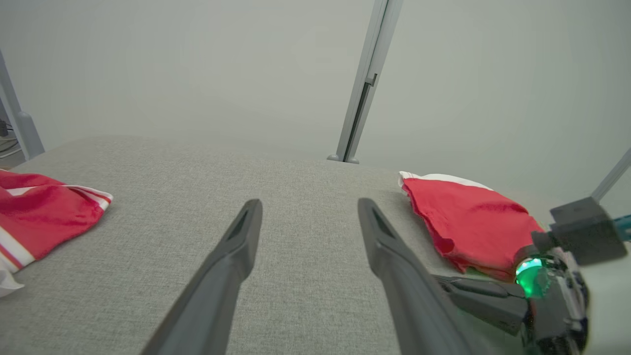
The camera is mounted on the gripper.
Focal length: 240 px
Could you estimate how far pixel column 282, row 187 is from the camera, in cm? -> 33.4
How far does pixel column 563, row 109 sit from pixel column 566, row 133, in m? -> 0.099
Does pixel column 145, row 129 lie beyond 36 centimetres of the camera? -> yes
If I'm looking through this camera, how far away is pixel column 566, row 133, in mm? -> 791
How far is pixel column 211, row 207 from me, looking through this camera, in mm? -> 272
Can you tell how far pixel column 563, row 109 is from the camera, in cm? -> 74.6
